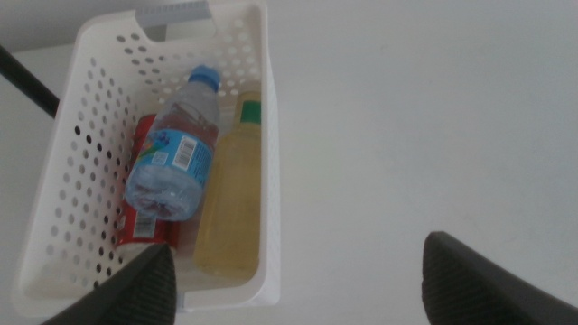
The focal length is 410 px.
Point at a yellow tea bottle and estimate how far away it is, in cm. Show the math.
Location: (229, 212)
Endpoints: (222, 276), (256, 92)
Apparent span = sqrt((256 - 222)**2 + (276 - 92)**2) = 187 px
True span ~ 19.1 cm
Depth = focal length * true span / apparent span = 410 * 19.1 / 187 = 41.9 cm
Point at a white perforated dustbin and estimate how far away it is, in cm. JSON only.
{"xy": [62, 181], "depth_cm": 34.0}
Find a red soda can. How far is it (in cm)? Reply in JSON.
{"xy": [139, 233], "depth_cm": 38.7}
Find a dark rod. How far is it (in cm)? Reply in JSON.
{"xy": [26, 81], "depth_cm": 36.9}
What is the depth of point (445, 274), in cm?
10.3
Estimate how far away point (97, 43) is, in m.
0.39
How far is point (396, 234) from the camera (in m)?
0.40
